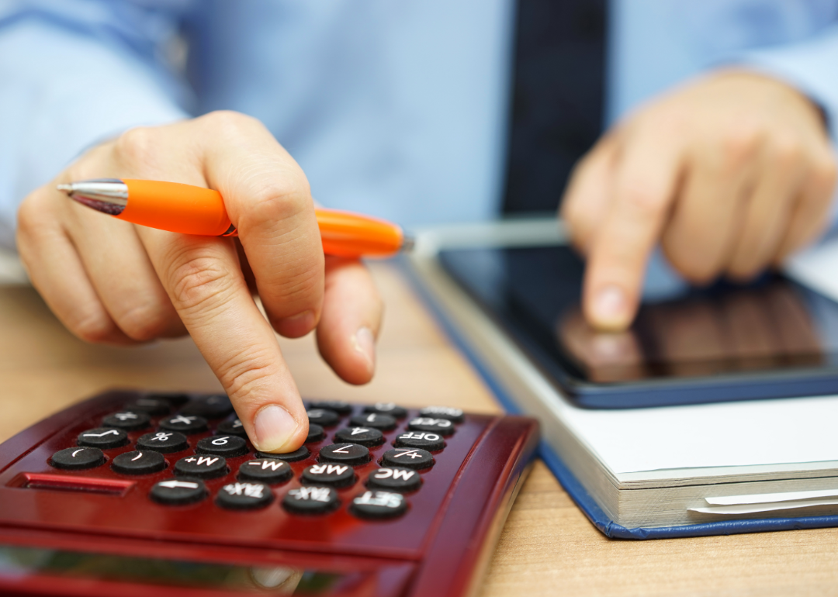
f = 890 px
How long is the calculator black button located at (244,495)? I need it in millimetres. Estimated 18 millimetres.
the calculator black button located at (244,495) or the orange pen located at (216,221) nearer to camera The calculator black button sits closer.
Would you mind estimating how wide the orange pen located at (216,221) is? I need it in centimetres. Somewhere near 1.4 centimetres.
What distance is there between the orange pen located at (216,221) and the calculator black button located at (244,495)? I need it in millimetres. Close to 101 millimetres.
